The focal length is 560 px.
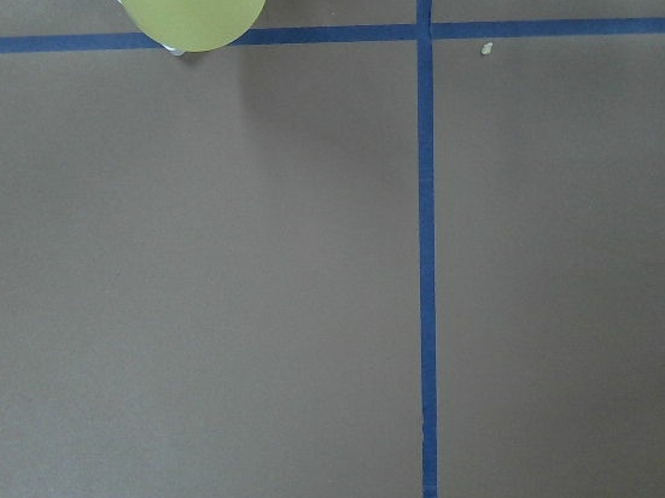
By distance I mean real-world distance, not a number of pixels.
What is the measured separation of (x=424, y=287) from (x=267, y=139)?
14.1 centimetres

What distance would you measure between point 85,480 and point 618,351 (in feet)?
1.217

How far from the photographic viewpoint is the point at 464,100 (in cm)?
36.1

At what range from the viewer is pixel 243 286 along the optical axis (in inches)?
14.53

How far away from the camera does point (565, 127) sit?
36.4 centimetres

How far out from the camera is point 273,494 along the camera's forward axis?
1.256ft

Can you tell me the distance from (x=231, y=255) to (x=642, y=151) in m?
0.275

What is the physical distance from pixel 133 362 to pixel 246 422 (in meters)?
0.086

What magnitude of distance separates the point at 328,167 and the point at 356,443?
18.6 cm

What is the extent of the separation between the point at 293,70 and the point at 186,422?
0.799ft

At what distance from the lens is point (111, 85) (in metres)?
0.355

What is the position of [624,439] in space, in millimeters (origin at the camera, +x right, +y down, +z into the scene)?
(198, 129, 384)

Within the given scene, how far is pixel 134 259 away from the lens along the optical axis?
0.366 meters

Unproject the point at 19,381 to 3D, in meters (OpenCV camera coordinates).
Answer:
(-0.210, 0.089, 0.372)

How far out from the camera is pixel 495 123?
363 millimetres

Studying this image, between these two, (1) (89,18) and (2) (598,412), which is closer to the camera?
(1) (89,18)

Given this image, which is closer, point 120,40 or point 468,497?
point 120,40

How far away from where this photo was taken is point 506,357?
37.7cm

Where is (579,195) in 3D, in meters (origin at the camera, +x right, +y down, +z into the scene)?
(0.160, -0.034, 0.368)

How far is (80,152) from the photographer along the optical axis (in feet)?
1.178
